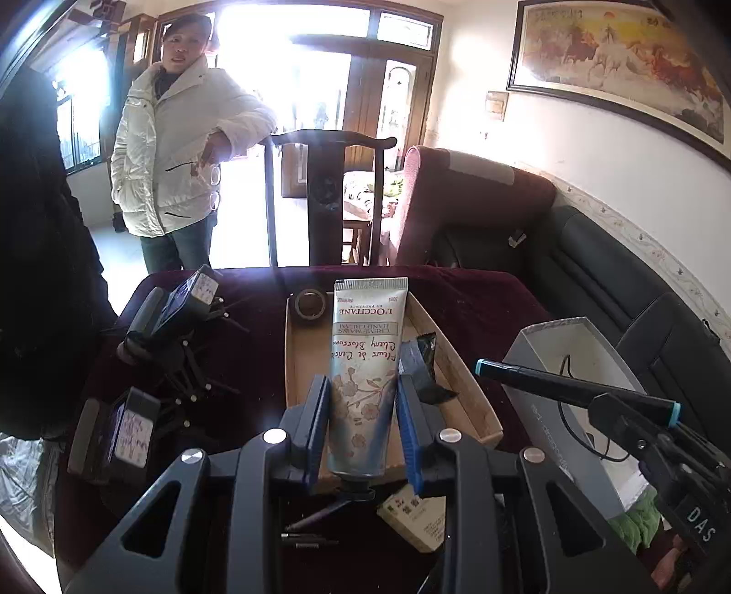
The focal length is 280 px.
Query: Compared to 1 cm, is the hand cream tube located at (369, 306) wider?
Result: yes
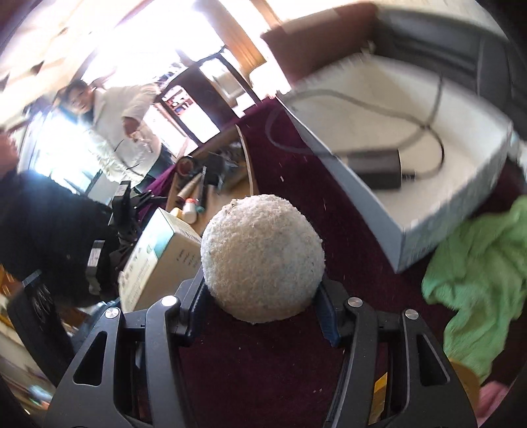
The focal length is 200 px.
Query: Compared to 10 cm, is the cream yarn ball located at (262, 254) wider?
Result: no
